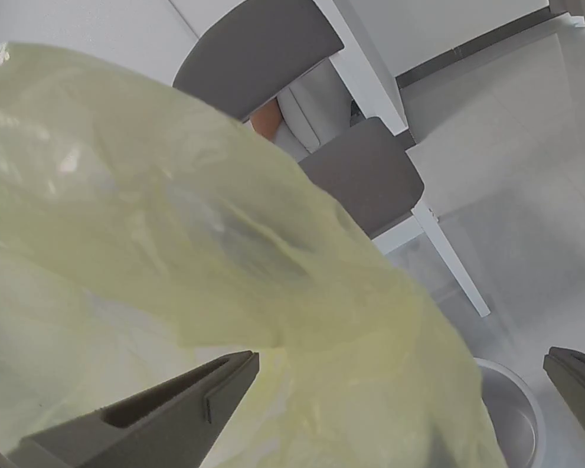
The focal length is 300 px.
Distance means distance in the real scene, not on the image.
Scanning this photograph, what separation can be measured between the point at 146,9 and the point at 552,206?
8.031ft

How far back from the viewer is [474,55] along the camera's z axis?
144.4 centimetres

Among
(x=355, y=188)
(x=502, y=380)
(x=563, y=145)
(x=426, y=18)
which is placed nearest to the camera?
(x=502, y=380)

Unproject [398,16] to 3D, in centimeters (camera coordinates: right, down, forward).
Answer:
(53.5, -127.1, 144.5)

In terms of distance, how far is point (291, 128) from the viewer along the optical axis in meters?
1.281

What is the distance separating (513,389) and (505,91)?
130.3 cm

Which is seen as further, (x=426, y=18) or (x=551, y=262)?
(x=426, y=18)

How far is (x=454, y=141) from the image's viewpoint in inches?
42.74

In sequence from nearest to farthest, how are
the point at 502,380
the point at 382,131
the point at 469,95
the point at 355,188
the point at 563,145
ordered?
the point at 502,380 < the point at 355,188 < the point at 382,131 < the point at 563,145 < the point at 469,95

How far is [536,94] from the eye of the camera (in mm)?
898

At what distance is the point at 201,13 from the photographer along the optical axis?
1.700 m

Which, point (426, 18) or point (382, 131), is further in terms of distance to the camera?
point (426, 18)

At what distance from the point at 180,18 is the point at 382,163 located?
197.1 centimetres

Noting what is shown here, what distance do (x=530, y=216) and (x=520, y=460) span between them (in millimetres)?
613

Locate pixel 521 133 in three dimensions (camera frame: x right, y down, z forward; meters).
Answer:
(0.802, -0.364, 0.847)

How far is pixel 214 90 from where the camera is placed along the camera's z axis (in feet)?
2.221

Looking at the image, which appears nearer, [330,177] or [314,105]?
[330,177]

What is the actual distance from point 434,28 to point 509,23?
1.617 feet

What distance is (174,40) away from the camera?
6.027 ft

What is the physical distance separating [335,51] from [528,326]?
2.463 feet

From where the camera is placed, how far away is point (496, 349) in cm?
55.7

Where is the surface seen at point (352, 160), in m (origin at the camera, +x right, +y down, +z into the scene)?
(0.112, -0.143, 0.575)

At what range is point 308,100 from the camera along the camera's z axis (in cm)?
117.9
